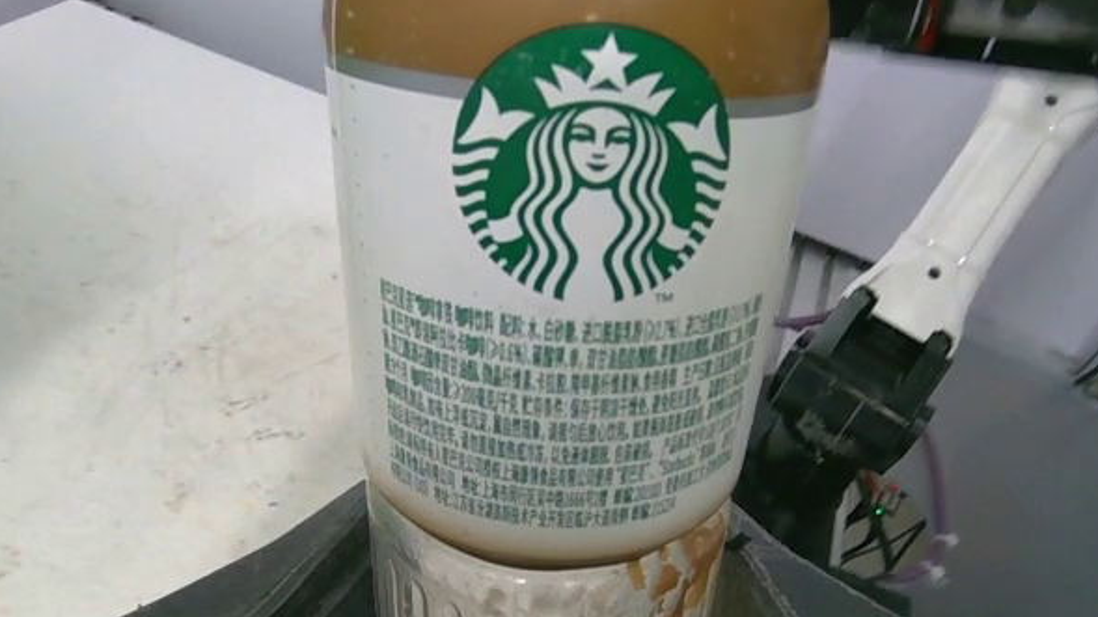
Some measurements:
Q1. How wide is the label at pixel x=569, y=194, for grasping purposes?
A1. About 4.4 centimeters, judging by the image.

